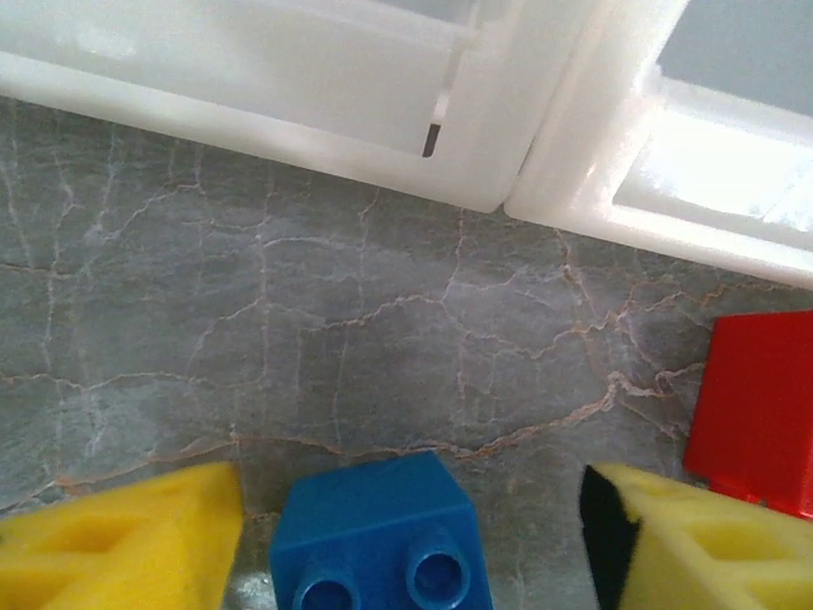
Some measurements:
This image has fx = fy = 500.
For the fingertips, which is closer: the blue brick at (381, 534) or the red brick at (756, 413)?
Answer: blue brick
